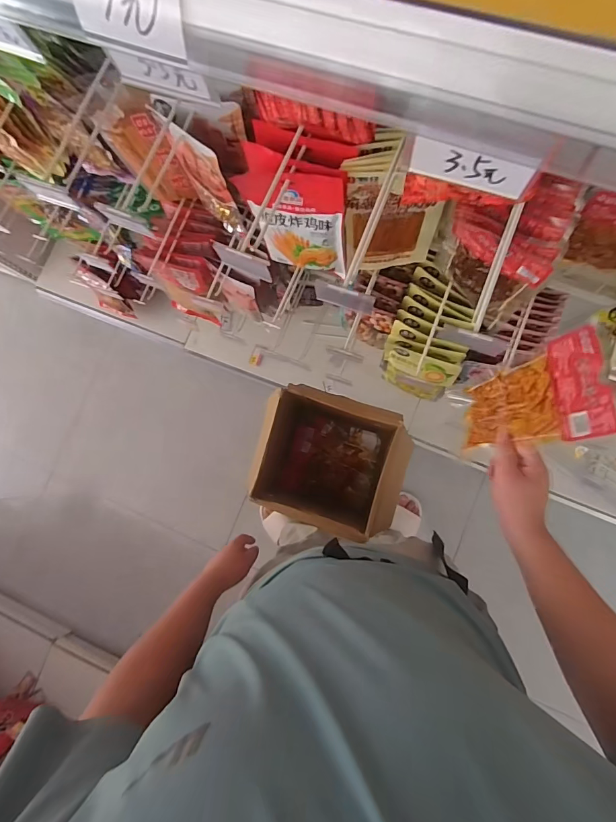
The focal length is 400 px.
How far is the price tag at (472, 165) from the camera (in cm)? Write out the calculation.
Endpoints: (411, 153), (529, 185)
True span ≈ 7.5 cm
Apparent span = √((529 - 411)² + (185 - 153)²) = 122 px
Depth = focal length × true span / apparent span = 400 × 7.5 / 122 = 24.6 cm
